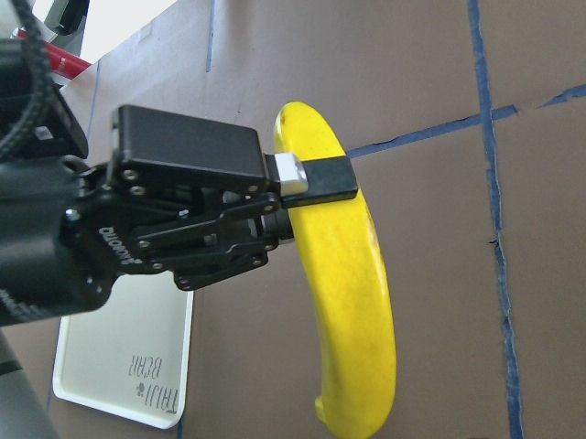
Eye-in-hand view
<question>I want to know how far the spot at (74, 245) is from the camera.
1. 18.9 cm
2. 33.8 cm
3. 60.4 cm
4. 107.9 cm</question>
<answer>1</answer>
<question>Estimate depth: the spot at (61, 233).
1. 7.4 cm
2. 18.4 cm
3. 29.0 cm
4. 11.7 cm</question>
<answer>2</answer>
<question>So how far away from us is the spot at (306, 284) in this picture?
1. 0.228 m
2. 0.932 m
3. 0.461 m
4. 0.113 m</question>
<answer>3</answer>
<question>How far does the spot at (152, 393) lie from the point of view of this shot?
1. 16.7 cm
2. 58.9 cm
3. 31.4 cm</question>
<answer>2</answer>
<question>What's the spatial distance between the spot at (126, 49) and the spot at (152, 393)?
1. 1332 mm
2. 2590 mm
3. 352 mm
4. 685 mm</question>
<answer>4</answer>
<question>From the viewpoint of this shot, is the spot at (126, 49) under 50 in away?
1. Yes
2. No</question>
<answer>1</answer>
